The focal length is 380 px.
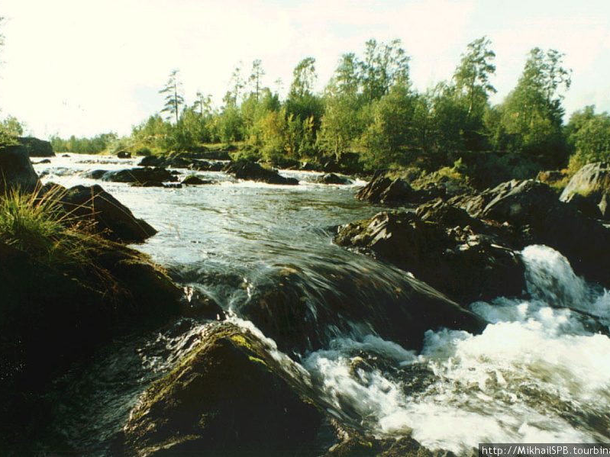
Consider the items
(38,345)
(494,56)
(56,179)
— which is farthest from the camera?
(494,56)

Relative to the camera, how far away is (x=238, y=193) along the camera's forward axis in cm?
1911

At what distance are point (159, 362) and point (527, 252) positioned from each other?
10.7 meters

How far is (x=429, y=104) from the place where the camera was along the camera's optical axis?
1764 inches

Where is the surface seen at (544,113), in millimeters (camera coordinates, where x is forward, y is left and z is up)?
(52454, -31930, 15395)

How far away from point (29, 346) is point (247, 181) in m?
23.9

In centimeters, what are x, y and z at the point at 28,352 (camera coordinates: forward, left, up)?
(288, 213, -95)

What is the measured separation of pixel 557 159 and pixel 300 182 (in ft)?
113

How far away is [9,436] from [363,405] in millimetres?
2722

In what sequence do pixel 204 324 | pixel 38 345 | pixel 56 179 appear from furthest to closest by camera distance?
pixel 56 179 > pixel 204 324 > pixel 38 345

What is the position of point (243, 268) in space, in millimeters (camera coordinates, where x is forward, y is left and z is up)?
(5653, 920, -587)

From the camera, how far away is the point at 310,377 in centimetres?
375

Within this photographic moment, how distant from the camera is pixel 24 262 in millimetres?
3095

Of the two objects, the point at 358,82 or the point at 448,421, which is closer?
the point at 448,421

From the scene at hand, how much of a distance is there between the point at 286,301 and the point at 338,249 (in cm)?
403

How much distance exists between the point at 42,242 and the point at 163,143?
60185 mm

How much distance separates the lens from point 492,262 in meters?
8.69

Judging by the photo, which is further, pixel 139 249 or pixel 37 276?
pixel 139 249

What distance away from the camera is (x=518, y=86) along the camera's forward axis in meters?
58.1

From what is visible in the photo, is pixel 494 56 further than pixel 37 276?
Yes

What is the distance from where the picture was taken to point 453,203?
17.8 m

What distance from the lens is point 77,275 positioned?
3497 mm

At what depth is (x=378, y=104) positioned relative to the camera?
42.9 metres
